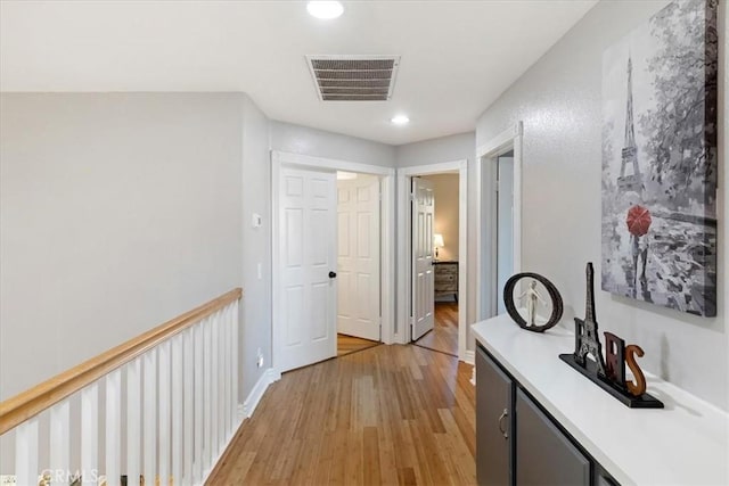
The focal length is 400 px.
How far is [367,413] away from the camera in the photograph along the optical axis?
2.98m

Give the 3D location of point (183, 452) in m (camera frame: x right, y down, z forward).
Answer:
(-0.93, 1.08, 2.04)

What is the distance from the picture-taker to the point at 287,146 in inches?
147

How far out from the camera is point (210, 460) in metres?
2.28

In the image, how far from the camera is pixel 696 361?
46.5 inches

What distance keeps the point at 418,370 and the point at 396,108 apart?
97.0 inches

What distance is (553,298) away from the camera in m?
1.87

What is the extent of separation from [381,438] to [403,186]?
2889 mm

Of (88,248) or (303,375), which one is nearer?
(88,248)

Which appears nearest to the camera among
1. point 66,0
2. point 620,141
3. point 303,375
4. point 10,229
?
point 620,141

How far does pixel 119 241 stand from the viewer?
291cm

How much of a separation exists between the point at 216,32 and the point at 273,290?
2.26m

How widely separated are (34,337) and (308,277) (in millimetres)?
2202

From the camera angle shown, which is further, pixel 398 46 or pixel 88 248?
pixel 88 248

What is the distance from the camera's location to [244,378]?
2943 millimetres

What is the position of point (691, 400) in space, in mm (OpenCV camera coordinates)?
(971, 466, 1172)

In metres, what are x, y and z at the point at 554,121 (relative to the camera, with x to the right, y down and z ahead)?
(1.03, -0.66, 2.14)

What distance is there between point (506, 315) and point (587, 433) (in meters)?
1.38

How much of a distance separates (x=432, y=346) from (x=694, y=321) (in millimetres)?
3660

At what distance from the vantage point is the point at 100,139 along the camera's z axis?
2.93 meters

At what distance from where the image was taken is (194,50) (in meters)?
2.26

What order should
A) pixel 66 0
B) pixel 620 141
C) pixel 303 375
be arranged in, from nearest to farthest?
pixel 620 141 → pixel 66 0 → pixel 303 375
